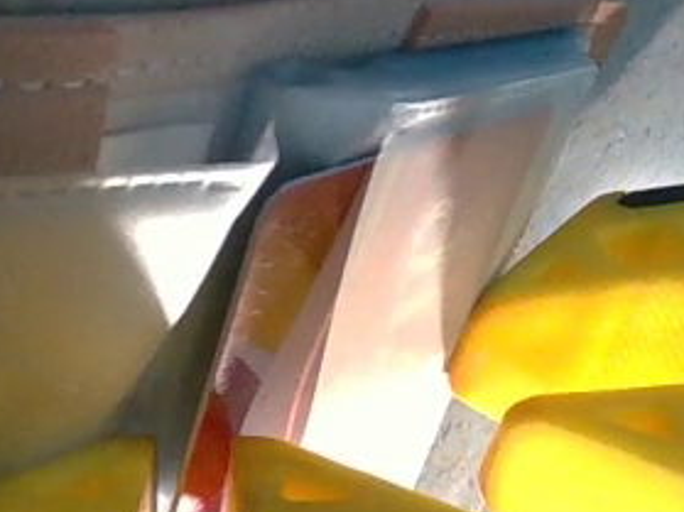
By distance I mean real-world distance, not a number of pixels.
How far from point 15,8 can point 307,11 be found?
3.2 centimetres

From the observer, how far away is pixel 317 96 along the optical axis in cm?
8.1

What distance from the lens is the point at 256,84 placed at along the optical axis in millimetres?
80

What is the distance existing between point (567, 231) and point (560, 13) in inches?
1.34

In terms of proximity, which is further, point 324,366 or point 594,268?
point 594,268

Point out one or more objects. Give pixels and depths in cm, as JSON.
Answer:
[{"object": "red card", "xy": [256, 285], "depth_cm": 8.4}]

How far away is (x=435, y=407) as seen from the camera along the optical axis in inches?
5.74

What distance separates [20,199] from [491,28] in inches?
2.76

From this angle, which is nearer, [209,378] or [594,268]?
[209,378]

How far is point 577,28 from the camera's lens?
0.135 m

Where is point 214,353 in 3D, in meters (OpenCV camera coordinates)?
(-0.012, 0.009, 0.089)

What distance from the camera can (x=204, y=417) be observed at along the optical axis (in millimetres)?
90

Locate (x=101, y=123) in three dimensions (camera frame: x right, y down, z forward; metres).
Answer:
(-0.017, -0.009, 0.067)

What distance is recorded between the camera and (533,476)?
0.116 metres

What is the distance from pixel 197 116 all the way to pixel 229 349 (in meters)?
0.022

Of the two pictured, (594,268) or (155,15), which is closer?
(155,15)

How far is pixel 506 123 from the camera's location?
11.0cm

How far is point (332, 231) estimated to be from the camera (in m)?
0.088
